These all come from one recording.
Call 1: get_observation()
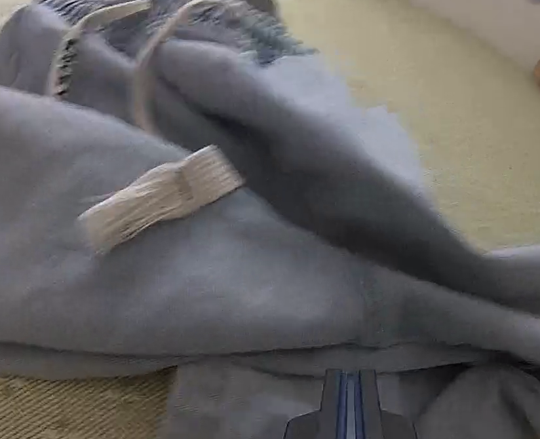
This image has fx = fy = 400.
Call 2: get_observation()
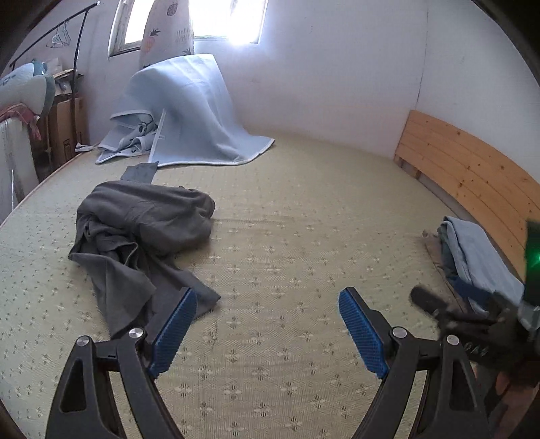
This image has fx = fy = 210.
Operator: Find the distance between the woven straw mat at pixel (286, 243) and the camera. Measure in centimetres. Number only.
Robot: 39.5
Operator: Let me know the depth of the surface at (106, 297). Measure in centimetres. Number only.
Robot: 19.3
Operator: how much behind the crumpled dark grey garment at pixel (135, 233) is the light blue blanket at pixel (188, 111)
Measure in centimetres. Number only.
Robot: 38.2
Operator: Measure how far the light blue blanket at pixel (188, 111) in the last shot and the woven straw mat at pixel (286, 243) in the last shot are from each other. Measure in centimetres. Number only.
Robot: 64.0
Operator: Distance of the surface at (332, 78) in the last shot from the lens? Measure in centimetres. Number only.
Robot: 96.3
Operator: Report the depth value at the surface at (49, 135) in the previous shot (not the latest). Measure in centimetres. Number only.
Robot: 15.9
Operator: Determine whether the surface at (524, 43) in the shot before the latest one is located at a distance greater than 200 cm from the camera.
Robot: No
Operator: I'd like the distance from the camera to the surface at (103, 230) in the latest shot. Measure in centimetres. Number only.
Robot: 25.7
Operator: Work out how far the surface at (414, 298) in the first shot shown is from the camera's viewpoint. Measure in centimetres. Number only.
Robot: 19.3
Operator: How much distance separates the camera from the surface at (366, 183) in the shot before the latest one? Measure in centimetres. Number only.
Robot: 19.7
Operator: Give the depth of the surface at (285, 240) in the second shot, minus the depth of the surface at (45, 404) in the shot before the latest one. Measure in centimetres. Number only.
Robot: 24.6
